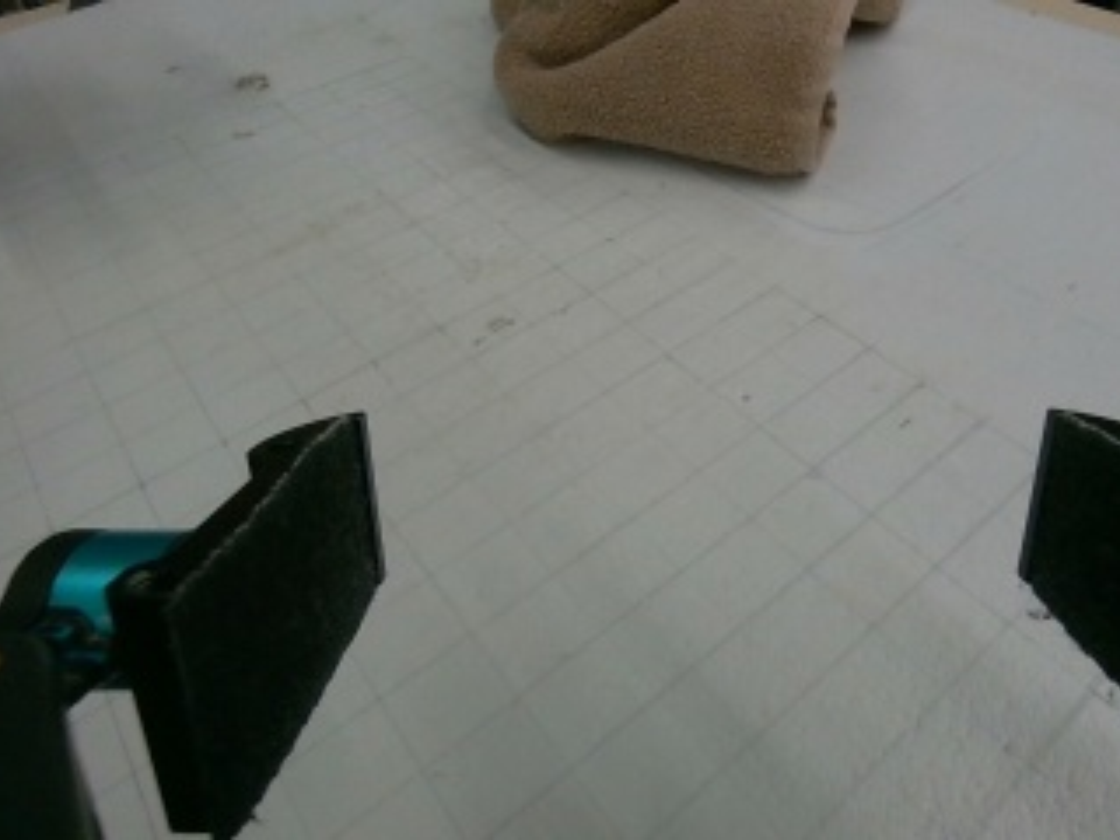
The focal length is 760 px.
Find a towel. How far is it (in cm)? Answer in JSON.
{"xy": [684, 68], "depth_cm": 27.6}
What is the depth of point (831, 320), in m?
0.24
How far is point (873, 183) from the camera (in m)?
0.29
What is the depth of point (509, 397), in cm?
22.3
